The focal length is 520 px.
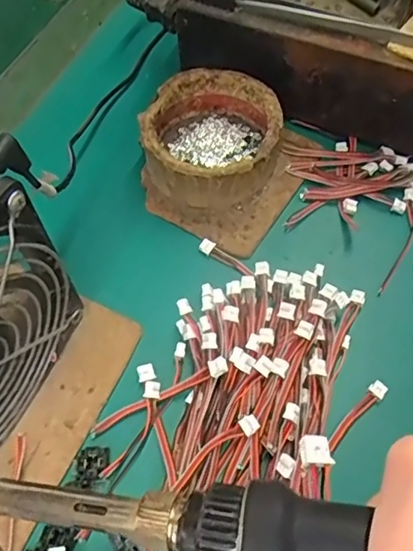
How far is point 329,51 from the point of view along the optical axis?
11.62 inches

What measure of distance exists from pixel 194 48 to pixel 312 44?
0.270 feet

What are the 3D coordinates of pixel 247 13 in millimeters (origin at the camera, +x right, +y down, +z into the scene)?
(26, -163, 309)

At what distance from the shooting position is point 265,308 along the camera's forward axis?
0.931 ft

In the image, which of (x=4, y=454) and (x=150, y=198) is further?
(x=150, y=198)

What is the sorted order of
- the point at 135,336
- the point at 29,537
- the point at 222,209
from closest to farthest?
the point at 29,537 < the point at 135,336 < the point at 222,209

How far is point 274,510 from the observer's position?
4.83 inches

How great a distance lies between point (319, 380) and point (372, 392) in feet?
0.102

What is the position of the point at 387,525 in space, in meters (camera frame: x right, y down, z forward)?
(0.035, 0.047, 0.105)

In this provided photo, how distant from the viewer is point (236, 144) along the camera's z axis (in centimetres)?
33.3

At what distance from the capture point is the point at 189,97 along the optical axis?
1.106ft

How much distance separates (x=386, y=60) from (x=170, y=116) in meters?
0.138

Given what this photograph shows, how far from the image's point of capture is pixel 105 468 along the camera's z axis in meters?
0.250

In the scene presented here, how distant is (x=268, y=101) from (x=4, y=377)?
21.1cm

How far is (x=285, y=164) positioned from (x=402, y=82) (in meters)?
0.083

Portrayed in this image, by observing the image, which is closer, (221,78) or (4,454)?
(4,454)

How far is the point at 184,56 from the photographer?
344 mm

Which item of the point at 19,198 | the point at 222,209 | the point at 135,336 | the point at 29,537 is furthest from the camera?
the point at 222,209

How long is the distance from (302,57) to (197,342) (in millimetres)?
181

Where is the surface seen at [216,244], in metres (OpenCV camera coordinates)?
(0.006, -0.019, 0.310)

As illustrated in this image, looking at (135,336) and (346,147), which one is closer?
(135,336)

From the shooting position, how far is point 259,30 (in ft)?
0.993

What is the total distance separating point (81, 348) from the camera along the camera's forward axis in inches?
11.14
